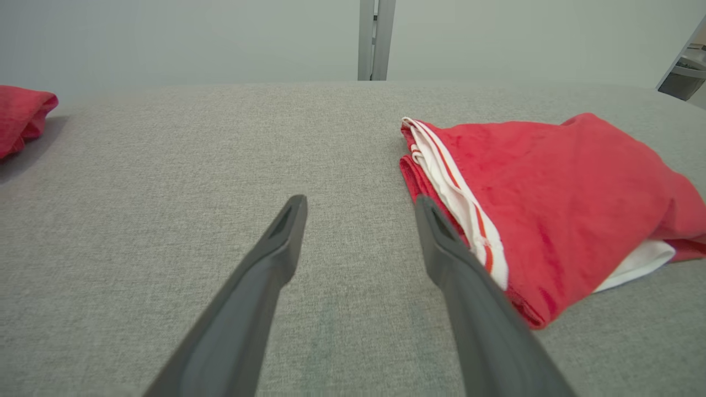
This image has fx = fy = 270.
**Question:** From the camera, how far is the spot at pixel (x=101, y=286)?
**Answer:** The camera is 148 mm from the spot at pixel (x=101, y=286).

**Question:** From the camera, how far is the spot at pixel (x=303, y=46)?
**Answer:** The camera is 603 mm from the spot at pixel (x=303, y=46).

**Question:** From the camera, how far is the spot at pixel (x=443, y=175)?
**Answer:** The camera is 187 mm from the spot at pixel (x=443, y=175).

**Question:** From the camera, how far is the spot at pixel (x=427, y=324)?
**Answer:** The camera is 143 mm from the spot at pixel (x=427, y=324).

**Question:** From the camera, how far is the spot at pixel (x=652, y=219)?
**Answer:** The camera is 154 mm from the spot at pixel (x=652, y=219).

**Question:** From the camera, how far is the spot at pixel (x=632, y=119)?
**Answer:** The camera is 328 mm from the spot at pixel (x=632, y=119).

